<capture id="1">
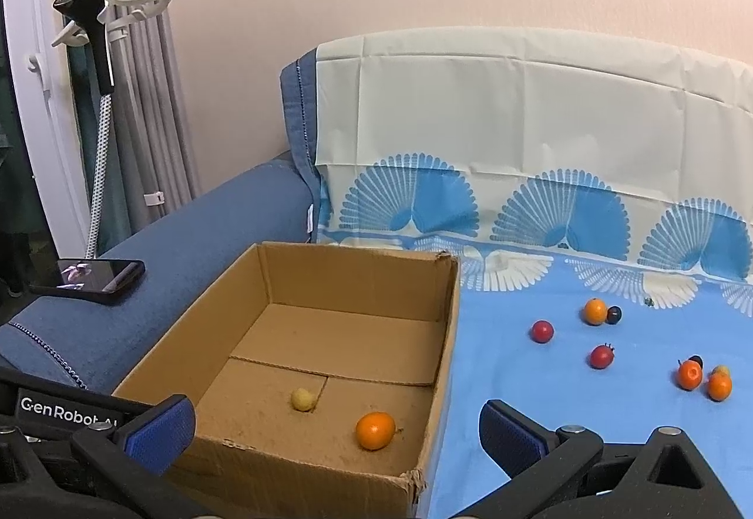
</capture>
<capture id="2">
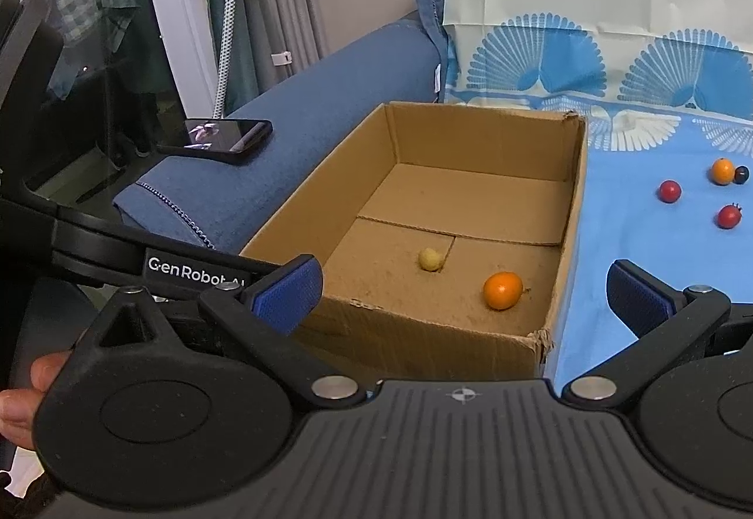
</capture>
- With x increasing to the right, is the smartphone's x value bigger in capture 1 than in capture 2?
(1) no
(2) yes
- 1
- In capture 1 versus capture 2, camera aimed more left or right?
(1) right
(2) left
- 1
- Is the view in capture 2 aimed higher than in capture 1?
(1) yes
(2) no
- 2
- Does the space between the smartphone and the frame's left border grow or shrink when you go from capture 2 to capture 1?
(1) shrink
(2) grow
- 1
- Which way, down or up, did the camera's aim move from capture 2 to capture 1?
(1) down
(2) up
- 2
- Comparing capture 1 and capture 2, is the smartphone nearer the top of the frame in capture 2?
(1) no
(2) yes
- 2
